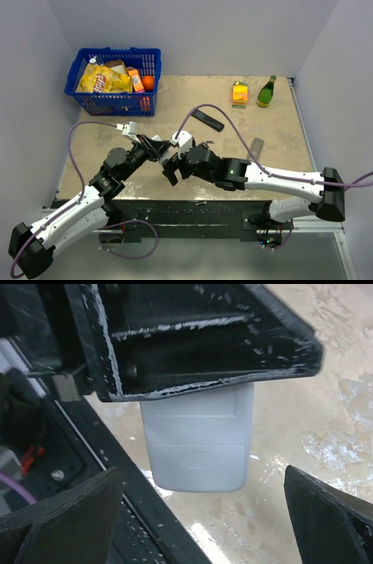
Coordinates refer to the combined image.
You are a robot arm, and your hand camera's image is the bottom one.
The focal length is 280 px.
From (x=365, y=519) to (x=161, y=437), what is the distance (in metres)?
0.092

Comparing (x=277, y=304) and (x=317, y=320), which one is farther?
(x=317, y=320)

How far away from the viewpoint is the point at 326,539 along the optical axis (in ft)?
0.302

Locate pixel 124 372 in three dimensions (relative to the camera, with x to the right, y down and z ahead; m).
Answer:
(-0.022, -0.018, 0.102)

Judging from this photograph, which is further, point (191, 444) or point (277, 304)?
point (191, 444)

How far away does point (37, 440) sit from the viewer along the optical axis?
382 millimetres

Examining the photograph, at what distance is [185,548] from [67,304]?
30.0 centimetres

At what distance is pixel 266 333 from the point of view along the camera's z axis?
0.101 meters

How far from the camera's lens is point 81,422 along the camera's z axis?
39.7 cm

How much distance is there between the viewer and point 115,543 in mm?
339

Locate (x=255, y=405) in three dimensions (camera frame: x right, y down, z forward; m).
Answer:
(0.087, -0.023, 0.350)

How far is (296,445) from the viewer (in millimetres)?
327

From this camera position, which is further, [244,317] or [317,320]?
[317,320]

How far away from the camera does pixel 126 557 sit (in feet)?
1.089

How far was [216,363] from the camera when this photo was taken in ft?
0.355

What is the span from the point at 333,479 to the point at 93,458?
30.2cm

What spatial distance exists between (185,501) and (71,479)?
15.4cm

